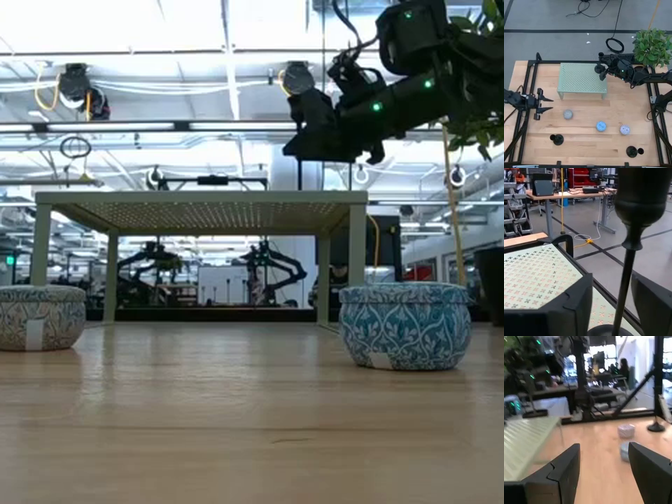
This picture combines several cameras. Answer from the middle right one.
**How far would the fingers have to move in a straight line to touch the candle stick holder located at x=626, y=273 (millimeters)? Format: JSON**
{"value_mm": 20}

